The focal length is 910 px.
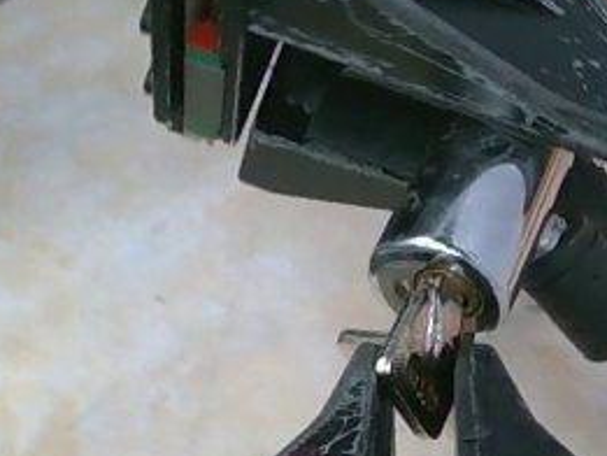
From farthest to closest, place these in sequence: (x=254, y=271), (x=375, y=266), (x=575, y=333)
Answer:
(x=254, y=271) > (x=575, y=333) > (x=375, y=266)

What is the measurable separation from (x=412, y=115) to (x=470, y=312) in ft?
0.170

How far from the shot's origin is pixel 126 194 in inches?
13.14

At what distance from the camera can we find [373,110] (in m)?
0.179

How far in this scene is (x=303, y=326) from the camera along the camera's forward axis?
28.5cm

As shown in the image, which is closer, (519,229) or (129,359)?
(519,229)

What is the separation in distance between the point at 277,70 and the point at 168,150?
0.164 m

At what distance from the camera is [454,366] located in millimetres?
131

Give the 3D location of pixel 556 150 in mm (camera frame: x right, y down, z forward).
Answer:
(45, -14, 158)

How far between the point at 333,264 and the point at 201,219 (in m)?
0.051

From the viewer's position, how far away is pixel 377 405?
0.113m

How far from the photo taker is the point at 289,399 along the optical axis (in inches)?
10.67

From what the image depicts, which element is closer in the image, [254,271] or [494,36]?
[494,36]

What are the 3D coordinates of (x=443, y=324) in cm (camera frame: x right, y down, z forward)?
(2.1, 1.5, 13.7)

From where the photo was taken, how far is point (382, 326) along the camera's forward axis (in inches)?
11.00

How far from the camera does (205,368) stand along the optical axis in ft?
0.930

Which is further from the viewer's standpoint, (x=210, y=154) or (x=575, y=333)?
(x=210, y=154)

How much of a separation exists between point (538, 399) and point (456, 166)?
0.124 meters

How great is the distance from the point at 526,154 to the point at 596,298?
0.109 ft

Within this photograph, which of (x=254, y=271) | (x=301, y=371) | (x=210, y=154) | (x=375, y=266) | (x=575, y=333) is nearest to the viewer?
(x=375, y=266)

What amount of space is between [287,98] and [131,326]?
0.137 meters

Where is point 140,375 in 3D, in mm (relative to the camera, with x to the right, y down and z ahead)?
(-48, 45, 287)

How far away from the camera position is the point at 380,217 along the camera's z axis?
0.999ft
